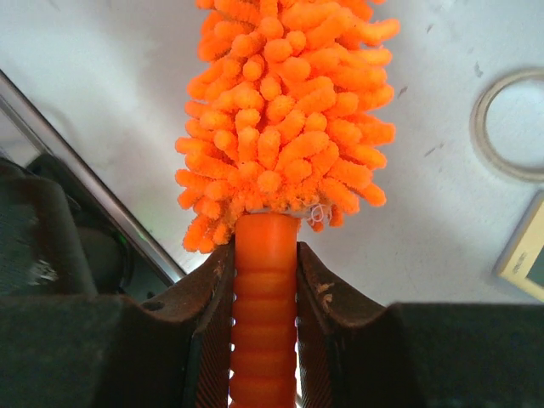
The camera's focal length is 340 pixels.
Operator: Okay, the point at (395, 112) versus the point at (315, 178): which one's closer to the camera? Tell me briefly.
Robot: the point at (315, 178)
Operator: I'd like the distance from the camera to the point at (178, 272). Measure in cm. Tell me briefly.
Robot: Depth: 27.1 centimeters.
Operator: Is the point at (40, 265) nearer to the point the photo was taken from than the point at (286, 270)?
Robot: nope
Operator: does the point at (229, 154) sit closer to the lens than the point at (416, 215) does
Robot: yep
